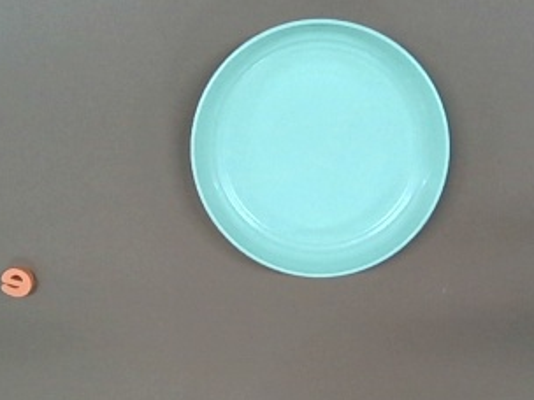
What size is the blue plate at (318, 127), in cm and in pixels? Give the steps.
True span ≈ 19.7 cm
Opposite edges: (320, 20), (320, 276)
Span in pixels = 276 - 20 = 256 px
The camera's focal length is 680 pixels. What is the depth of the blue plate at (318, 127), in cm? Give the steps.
Distance from the camera = focal length · true span / span in pixels = 680 · 19.7 / 256 = 52.3 cm
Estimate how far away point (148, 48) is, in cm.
51.8
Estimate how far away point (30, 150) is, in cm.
54.3
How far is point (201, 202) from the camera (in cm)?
55.8
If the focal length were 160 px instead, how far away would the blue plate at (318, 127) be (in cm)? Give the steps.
Distance from the camera = focal length · true span / span in pixels = 160 · 19.7 / 256 = 12.3 cm
